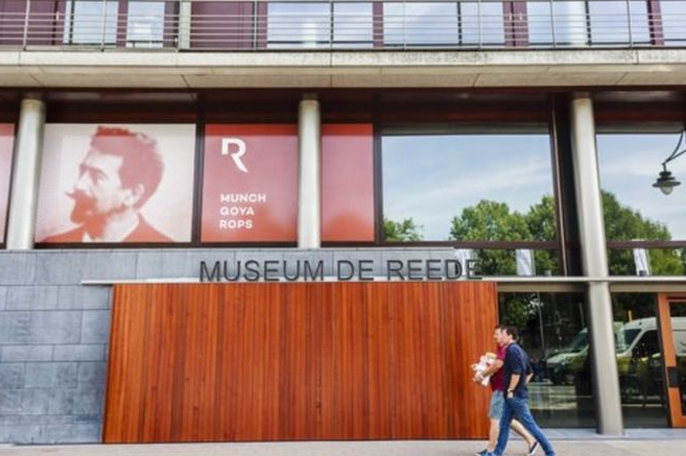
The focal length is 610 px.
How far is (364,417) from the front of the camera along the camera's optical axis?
956cm

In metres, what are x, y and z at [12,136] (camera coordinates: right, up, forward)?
(-6.06, 1.68, 11.04)

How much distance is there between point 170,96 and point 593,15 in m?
8.16

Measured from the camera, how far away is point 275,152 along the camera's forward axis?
1115 cm

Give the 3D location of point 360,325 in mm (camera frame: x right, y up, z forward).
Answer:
(284, -1562, 9818)

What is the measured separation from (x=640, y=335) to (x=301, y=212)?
6387 millimetres

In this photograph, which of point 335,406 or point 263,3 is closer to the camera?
point 335,406

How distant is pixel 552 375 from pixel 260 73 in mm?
7298

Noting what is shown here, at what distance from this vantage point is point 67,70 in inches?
409

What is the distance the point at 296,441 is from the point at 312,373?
106cm

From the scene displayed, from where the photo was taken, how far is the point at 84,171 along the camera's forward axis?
1099 centimetres

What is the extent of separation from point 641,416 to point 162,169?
949 cm

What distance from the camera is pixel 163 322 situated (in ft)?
32.0

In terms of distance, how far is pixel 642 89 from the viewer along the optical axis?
11.0 meters

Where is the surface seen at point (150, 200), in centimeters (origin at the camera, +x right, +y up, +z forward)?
(-345, 49, 1088)

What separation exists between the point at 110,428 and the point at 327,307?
3849 millimetres

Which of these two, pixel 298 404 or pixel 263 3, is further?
pixel 263 3

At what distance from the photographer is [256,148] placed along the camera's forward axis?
11.2 metres

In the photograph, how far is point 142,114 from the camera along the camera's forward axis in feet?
37.0

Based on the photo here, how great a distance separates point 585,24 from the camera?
11.5 metres
